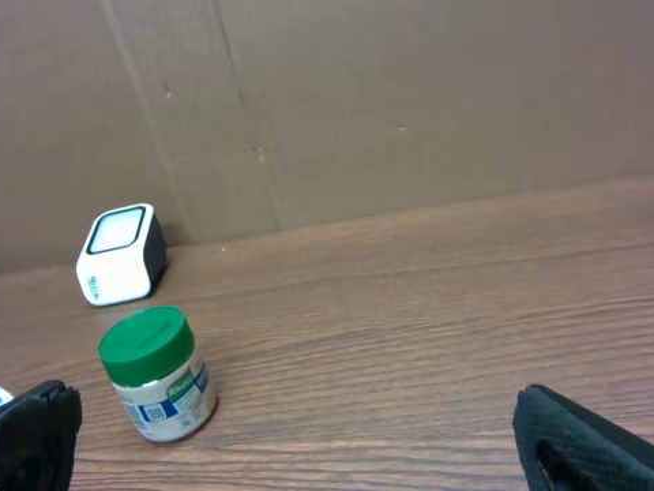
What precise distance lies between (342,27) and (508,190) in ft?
0.982

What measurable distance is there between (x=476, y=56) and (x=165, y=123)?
409mm

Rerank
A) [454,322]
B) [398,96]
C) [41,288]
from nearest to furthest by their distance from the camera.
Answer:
1. [454,322]
2. [398,96]
3. [41,288]

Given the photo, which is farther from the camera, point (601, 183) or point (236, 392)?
point (601, 183)

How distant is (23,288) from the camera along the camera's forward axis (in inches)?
26.21

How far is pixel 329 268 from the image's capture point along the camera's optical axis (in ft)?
1.718

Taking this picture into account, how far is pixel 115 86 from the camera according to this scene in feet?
1.905

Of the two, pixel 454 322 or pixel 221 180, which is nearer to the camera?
pixel 454 322

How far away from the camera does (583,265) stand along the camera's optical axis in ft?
1.404

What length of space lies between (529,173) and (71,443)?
603 millimetres

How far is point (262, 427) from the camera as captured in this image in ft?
1.080

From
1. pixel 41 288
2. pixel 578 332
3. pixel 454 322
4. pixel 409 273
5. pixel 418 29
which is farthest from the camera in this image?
pixel 41 288

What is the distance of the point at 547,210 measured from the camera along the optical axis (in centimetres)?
53.6

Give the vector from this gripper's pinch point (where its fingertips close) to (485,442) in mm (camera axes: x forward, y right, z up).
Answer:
(188, 105, -90)

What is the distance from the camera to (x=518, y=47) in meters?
0.518

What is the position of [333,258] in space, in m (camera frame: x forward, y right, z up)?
(0.542, 0.007, -0.016)

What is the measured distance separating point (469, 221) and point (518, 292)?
0.160 m

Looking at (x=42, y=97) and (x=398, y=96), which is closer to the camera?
(x=398, y=96)

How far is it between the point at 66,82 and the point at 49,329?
1.091ft

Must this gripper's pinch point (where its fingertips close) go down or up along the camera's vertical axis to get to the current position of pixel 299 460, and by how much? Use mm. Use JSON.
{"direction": "down", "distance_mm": 111}

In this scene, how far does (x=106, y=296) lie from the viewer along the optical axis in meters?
0.542

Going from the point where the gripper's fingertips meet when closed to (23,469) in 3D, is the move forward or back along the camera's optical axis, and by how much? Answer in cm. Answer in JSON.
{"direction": "back", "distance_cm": 1.8}

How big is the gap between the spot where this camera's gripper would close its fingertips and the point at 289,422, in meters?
0.254

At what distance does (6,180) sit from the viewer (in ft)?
2.196

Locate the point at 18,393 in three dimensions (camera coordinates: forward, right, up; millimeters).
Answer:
(427, -311, -149)

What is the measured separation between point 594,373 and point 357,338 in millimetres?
179

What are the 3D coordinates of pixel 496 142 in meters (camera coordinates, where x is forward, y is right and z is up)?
(0.571, 0.215, 0.131)
